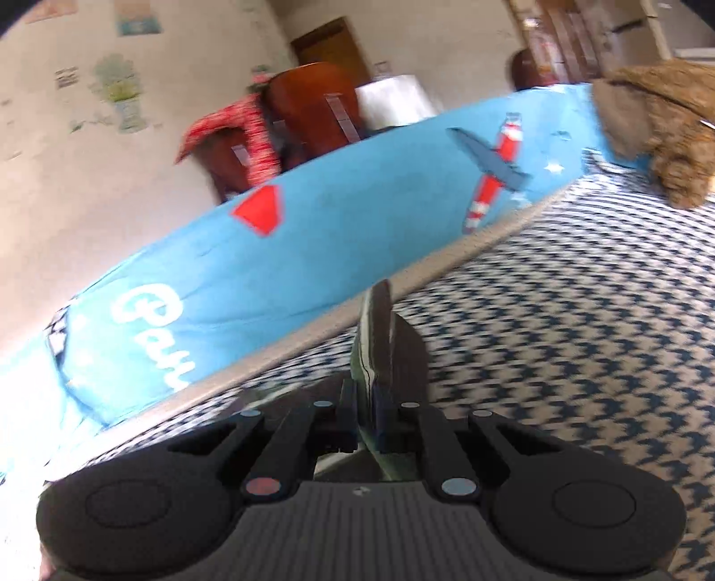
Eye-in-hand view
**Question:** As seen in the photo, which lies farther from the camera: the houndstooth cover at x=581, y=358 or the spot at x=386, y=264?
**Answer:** the spot at x=386, y=264

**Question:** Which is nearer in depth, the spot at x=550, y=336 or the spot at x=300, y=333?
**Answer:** the spot at x=550, y=336

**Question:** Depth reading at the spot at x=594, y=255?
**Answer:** 27 cm

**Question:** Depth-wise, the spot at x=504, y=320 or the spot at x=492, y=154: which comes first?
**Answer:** the spot at x=504, y=320

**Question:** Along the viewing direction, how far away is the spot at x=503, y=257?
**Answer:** 34 cm

